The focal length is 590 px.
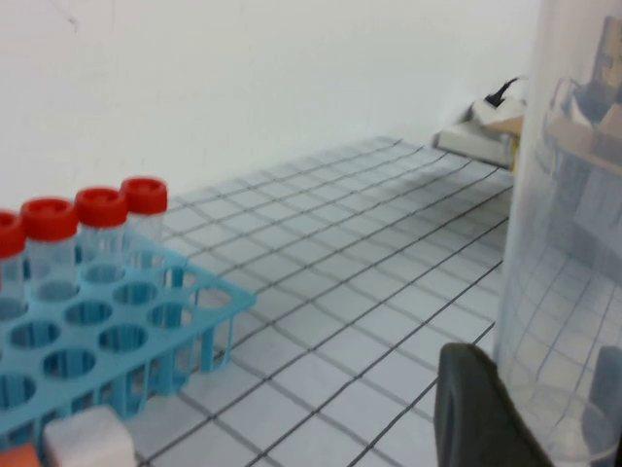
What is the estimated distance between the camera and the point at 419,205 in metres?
0.79

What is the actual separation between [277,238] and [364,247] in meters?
0.09

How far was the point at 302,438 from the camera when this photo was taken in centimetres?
35.1

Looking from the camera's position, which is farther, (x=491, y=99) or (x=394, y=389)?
(x=491, y=99)

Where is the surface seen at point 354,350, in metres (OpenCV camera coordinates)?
(0.030, 0.086, 0.445)

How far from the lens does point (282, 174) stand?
826mm

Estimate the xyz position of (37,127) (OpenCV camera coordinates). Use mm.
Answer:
(-223, -88, 480)

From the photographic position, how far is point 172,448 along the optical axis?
0.33 meters

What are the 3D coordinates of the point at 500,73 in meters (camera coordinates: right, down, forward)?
(0.357, -0.315, 1.146)

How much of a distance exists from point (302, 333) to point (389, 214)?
319 mm

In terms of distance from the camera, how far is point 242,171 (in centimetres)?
69.7

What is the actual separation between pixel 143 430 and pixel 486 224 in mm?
541

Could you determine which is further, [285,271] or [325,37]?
[325,37]

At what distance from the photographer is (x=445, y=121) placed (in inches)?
41.21

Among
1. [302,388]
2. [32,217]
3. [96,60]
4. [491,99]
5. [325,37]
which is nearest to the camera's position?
[32,217]

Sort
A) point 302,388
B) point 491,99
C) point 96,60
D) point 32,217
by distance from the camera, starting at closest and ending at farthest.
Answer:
point 32,217 < point 302,388 < point 96,60 < point 491,99

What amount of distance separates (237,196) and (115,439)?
18.09 inches

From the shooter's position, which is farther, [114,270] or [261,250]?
[261,250]

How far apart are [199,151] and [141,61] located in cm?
11.9

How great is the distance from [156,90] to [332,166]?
0.39 m

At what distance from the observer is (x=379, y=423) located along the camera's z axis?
0.37m

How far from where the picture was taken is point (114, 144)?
21.19 inches

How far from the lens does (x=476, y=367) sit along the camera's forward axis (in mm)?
99
